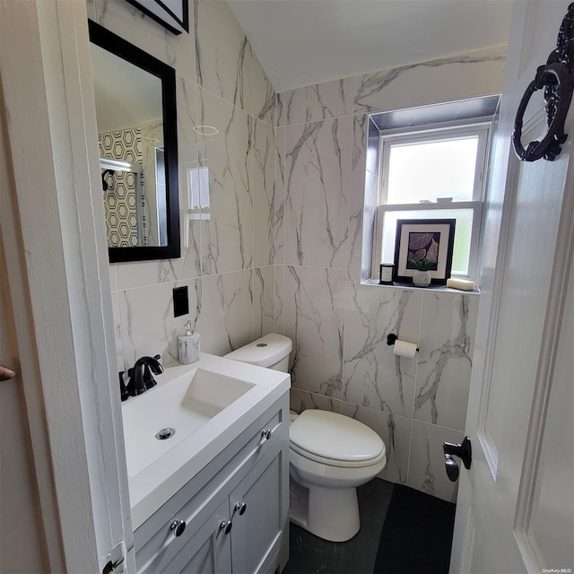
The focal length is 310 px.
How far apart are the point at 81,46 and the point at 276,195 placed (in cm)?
158

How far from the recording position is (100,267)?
16.9 inches

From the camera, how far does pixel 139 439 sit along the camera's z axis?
1.02 meters

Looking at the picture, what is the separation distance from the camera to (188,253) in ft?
4.56

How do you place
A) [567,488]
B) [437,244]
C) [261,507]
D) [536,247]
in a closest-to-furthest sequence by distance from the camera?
[567,488]
[536,247]
[261,507]
[437,244]

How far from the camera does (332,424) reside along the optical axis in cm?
163

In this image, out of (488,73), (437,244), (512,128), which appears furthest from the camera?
(437,244)

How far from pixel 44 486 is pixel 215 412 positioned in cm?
88

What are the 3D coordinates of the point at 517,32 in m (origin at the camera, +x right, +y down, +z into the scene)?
(0.45, -0.50, 0.62)

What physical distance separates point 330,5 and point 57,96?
58.5 inches

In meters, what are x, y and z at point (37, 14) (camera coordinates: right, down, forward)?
(-0.27, -0.29, 0.33)

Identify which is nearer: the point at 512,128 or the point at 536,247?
the point at 536,247

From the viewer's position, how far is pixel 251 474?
106 centimetres

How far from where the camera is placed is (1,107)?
313 millimetres

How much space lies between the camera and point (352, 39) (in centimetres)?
148

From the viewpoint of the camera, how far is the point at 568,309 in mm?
380

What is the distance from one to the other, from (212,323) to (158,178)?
27.6 inches

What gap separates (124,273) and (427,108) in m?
1.59

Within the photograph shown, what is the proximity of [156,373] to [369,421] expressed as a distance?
1295mm

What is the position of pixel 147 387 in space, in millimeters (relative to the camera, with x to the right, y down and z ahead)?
(-494, 357, 1115)

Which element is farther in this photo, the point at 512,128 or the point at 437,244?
the point at 437,244

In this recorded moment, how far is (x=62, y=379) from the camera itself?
14.9 inches
